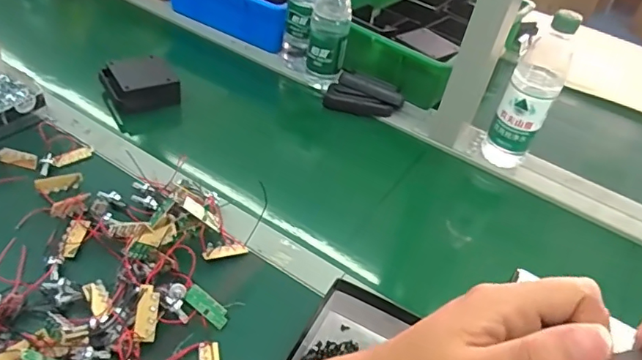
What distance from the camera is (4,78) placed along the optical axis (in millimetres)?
678

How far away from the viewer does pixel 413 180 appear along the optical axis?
0.833 meters

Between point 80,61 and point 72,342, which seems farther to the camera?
point 80,61

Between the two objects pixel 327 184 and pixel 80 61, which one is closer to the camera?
pixel 327 184

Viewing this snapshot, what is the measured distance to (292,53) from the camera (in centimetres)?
84.1

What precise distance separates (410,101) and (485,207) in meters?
0.211

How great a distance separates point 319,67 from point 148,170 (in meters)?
0.335

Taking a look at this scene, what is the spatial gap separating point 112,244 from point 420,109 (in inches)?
20.48

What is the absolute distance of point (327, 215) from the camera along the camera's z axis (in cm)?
96.7

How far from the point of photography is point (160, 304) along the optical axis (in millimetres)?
456

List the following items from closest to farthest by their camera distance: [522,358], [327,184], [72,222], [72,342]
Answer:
[522,358], [72,342], [72,222], [327,184]

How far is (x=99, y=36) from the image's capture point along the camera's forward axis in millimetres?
1196

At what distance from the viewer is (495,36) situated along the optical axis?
636mm

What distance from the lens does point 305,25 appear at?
2.606ft

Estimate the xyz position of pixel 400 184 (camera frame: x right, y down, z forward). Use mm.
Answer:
(136, 7, 851)

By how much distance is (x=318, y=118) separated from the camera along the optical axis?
889mm

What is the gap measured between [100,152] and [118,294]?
10.05 inches

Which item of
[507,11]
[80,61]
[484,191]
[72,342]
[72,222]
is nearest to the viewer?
[72,342]

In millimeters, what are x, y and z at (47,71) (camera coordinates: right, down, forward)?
(-721, -287, 1311)

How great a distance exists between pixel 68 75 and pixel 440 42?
96.7cm

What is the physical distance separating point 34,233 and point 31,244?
0.012 metres

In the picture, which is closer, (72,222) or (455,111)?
(72,222)

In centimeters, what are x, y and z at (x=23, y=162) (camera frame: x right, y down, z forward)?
(-35.3, -2.0, 59.2)
